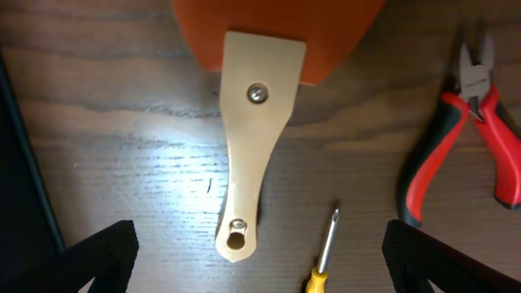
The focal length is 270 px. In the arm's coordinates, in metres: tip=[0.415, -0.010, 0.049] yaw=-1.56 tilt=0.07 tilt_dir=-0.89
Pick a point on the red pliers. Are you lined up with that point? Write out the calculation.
Red pliers: at (476, 100)
Spot straight below the gripper: (254, 180)
Error right in the image ≈ 0.107 m
Error up in the image ≈ 0.040 m
Image right, in the arm's axes = (cos(yaw), sin(yaw)) = (cos(-1.56), sin(-1.56)) = (0.011, -1.000)
Image up, in the arm's axes = (-sin(yaw), cos(yaw)) = (1.000, 0.011)
Move = error right * image right + error up * image up = 0.107 * (0.011, -1.000) + 0.040 * (1.000, 0.011) = (0.041, -0.107) m
Target = tip + move = (0.415, -0.010) + (0.041, -0.107) = (0.456, -0.117) m
Distance to move = sqrt(0.041^2 + (-0.107)^2) = 0.115 m
Lined up (within 0.02 m)? 0.115 >= 0.02, so no
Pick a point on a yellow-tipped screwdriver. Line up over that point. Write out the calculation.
Yellow-tipped screwdriver: at (319, 273)
Spot straight below the gripper: (254, 180)
Error right in the image ≈ 0.043 m
Error up in the image ≈ -0.076 m
Image right, in the arm's axes = (cos(yaw), sin(yaw)) = (cos(-1.56), sin(-1.56)) = (0.011, -1.000)
Image up, in the arm's axes = (-sin(yaw), cos(yaw)) = (1.000, 0.011)
Move = error right * image right + error up * image up = 0.043 * (0.011, -1.000) + (-0.076) * (1.000, 0.011) = (-0.076, -0.044) m
Target = tip + move = (0.415, -0.010) + (-0.076, -0.044) = (0.339, -0.054) m
Distance to move = sqrt((-0.076)^2 + (-0.044)^2) = 0.088 m
Already lined up (within 0.02 m)? 0.088 >= 0.02, so no
